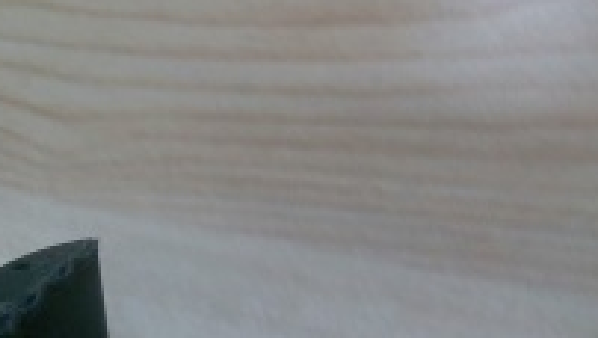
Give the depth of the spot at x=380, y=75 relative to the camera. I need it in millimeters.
about 136 mm
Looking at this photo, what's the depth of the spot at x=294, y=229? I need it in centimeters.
about 11.7 cm
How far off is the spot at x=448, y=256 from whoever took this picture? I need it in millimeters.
about 112 mm
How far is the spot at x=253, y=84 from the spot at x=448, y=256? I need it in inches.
about 2.2 in
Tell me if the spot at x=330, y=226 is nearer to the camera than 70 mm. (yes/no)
no
